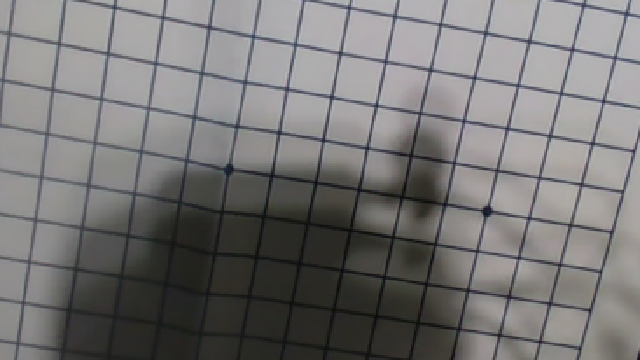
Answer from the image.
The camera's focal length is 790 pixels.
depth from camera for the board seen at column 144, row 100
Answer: 397 mm.
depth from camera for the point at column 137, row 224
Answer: 407 mm.
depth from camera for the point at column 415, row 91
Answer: 413 mm.
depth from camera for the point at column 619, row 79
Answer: 424 mm.
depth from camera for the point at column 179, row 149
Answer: 403 mm.
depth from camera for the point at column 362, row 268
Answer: 426 mm.
